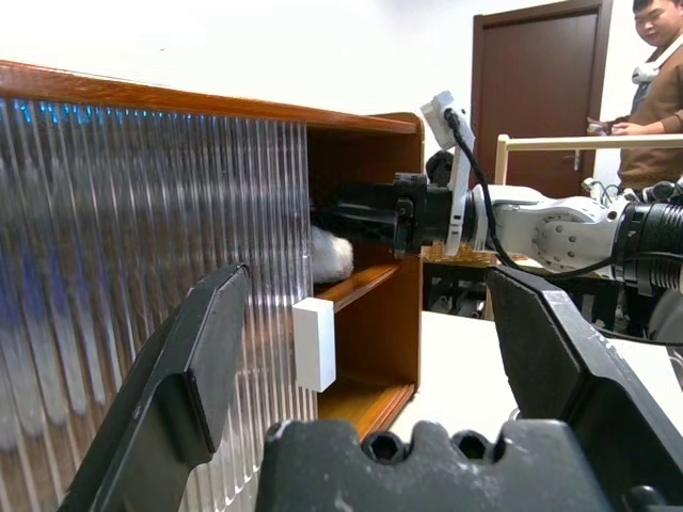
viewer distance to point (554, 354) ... 7.7 centimetres
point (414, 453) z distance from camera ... 6.0 centimetres
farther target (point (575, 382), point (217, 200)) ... point (217, 200)
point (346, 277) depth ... 38.9 centimetres
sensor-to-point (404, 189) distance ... 36.0 centimetres
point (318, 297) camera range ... 33.3 centimetres
